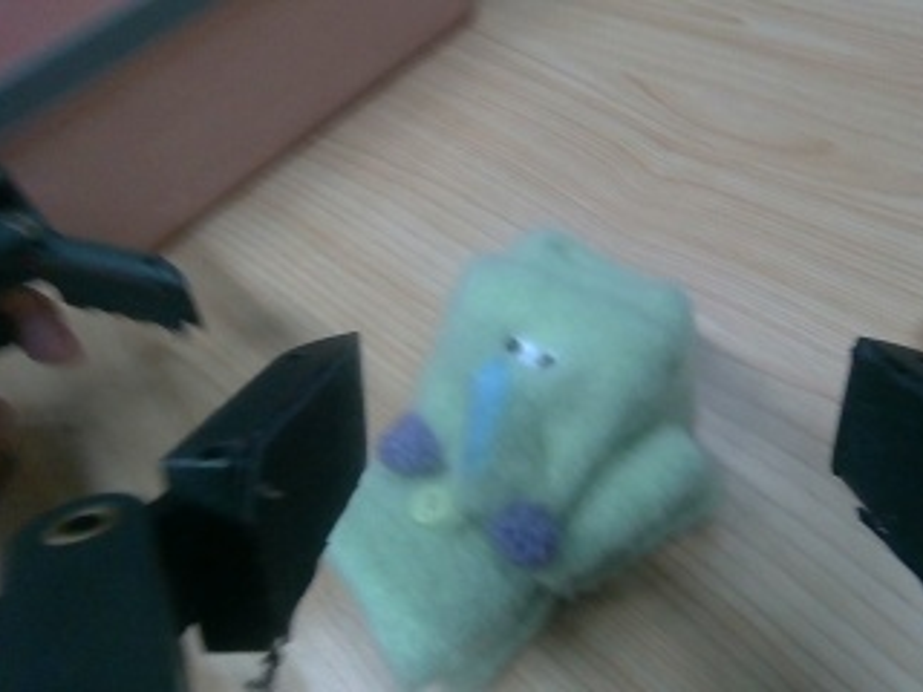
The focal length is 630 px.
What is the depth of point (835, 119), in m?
0.25
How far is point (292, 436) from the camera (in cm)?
7.2
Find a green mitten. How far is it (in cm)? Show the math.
Position in the image: (537, 477)
Edge pixels: (402, 417), (654, 546)
Apparent size = √((654 - 402)² + (546 - 417)²) = 283 px
Physical size ≈ 7.3 cm
Depth = focal length · physical size / apparent size = 630 · 7.3 / 283 = 16.3 cm
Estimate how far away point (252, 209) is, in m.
0.28
